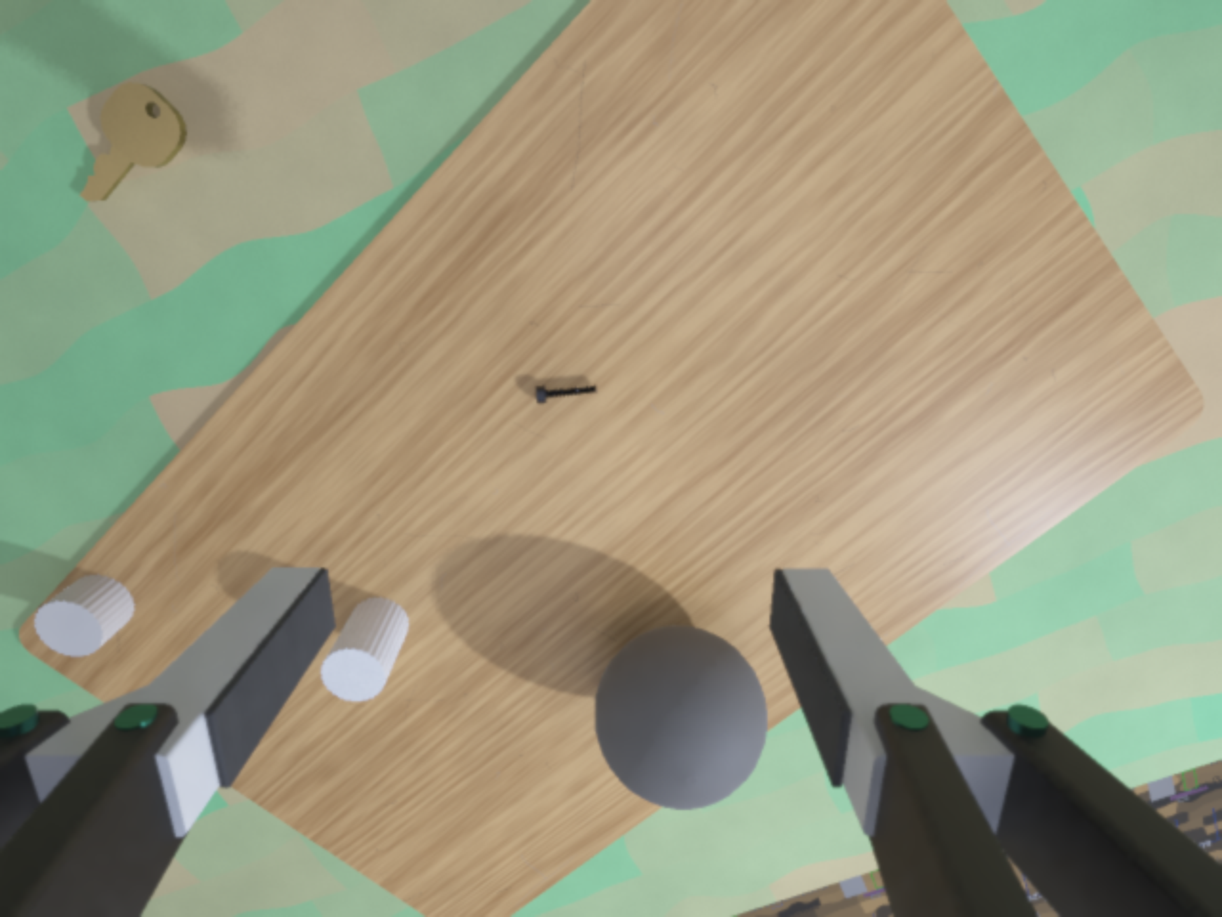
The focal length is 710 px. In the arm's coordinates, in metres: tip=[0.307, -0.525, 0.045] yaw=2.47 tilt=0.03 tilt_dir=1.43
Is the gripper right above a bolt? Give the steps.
Bolt: at (564, 392)
Where the gripper would land: (569, 432)
Offset right in the image ≈ -0.001 m
Offset up in the image ≈ 0.014 m
Image right, in the arm's axes = (cos(yaw), sin(yaw)) = (cos(2.47), sin(2.47)) = (-0.783, 0.622)
Image up, in the arm's axes = (-sin(yaw), cos(yaw)) = (-0.622, -0.783)
Move = offset right * image right + offset up * image up = -0.001 * (-0.783, 0.622) + 0.014 * (-0.622, -0.783) = (-0.008, -0.012) m
Target = tip + move = (0.307, -0.525) + (-0.008, -0.012) = (0.299, -0.537) m
Distance to move = sqrt((-0.008)^2 + (-0.012)^2) = 0.014 m
Lined up (within 0.02 m)? 0.014 < 0.02, so yes
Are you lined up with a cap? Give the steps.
Cap: at (365, 650)
Where the gripper would land: (569, 432)
Offset right in the image ≈ -0.064 m
Offset up in the image ≈ -0.062 m
Image right, in the arm's axes = (cos(yaw), sin(yaw)) = (cos(2.47), sin(2.47)) = (-0.783, 0.622)
Image up, in the arm's axes = (-sin(yaw), cos(yaw)) = (-0.622, -0.783)
Move = offset right * image right + offset up * image up = -0.064 * (-0.783, 0.622) + (-0.062) * (-0.622, -0.783) = (0.089, 0.009) m
Target = tip + move = (0.307, -0.525) + (0.089, 0.009) = (0.396, -0.516) m
Distance to move = sqrt(0.089^2 + 0.009^2) = 0.089 m
Lined up (within 0.02 m)? 0.089 >= 0.02, so no
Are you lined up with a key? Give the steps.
Key: at (134, 136)
Where the gripper would land: (569, 432)
Offset right in the image ≈ -0.117 m
Offset up in the image ≈ 0.087 m
Image right, in the arm's axes = (cos(yaw), sin(yaw)) = (cos(2.47), sin(2.47)) = (-0.783, 0.622)
Image up, in the arm's axes = (-sin(yaw), cos(yaw)) = (-0.622, -0.783)
Move = offset right * image right + offset up * image up = -0.117 * (-0.783, 0.622) + 0.087 * (-0.622, -0.783) = (0.037, -0.141) m
Target = tip + move = (0.307, -0.525) + (0.037, -0.141) = (0.344, -0.666) m
Distance to move = sqrt(0.037^2 + (-0.141)^2) = 0.146 m
Lined up (within 0.02 m)? 0.146 >= 0.02, so no
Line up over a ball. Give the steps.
Ball: at (680, 717)
Where the gripper would land: (569, 432)
Offset right in the image ≈ 0.032 m
Offset up in the image ≈ -0.071 m
Image right, in the arm's axes = (cos(yaw), sin(yaw)) = (cos(2.47), sin(2.47)) = (-0.783, 0.622)
Image up, in the arm's axes = (-sin(yaw), cos(yaw)) = (-0.622, -0.783)
Move = offset right * image right + offset up * image up = 0.032 * (-0.783, 0.622) + (-0.071) * (-0.622, -0.783) = (0.019, 0.075) m
Target = tip + move = (0.307, -0.525) + (0.019, 0.075) = (0.326, -0.450) m
Distance to move = sqrt(0.019^2 + 0.075^2) = 0.077 m
Lined up before moving (within 0.02 m)? 0.077 >= 0.02, so no
